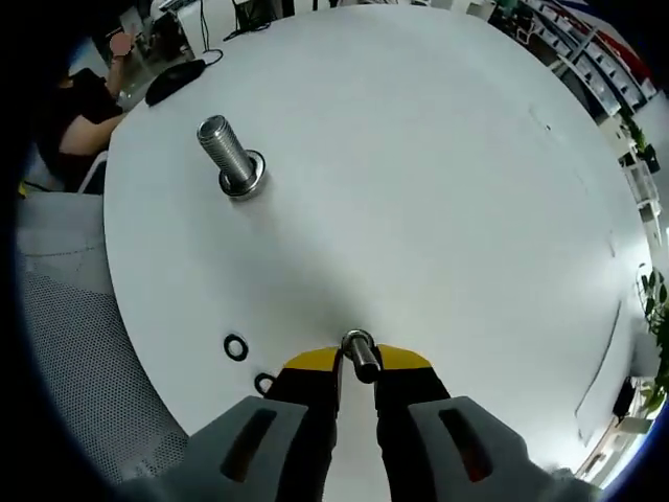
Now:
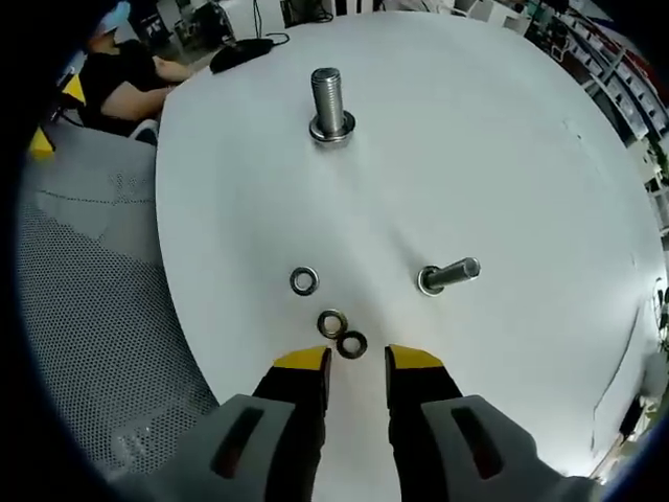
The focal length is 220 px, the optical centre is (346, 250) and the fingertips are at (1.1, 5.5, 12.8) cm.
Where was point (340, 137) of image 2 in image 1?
[251, 188]
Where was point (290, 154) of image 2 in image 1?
[209, 207]
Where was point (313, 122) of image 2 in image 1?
[222, 174]
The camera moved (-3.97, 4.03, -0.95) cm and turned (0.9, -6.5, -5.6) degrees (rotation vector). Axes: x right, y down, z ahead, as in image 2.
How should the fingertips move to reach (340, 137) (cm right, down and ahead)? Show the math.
Match in image 1: (251, 188)
Lens distortion: too large to triangulate
Estimated depth: about 15.4 cm
Right of the camera: about -0.5 cm
Down from the camera: about -8.7 cm
Offset = (right, down, depth) - fingertips = (-0.5, -8.7, 15.4) - (1.1, 5.5, 12.8) = (-1.6, -14.2, 2.6) cm
Would closing now pinch that exact spot? no
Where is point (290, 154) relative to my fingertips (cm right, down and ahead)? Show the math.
Match in image 1: (209, 207)
Lens distortion: noticeable, but triangulation still works here
Corrected for the turn = (209, 207) rotated by (-0.9, 6.5, 5.6) degrees = (246, 202)
Disparity in y = 202 - 154 = 48 px
Pixels from centre = 202 - 250 = -48 px
Depth = (focal length * move down - pixels from centre * move ahead) / disparity = (220 * 4.03 - (-48) * (-0.95)) / 48 = (886.6 - 45.6) / 48 = 841 / 48 = 17.5 cm
Right of the camera: about -5.0 cm
Down from the camera: about -8.4 cm
Offset = (right, down, depth) - fingertips = (-5.0, -8.4, 17.5) - (1.1, 5.5, 12.8) = (-6.1, -13.9, 4.7) cm
Would closing now pinch that exact spot? no
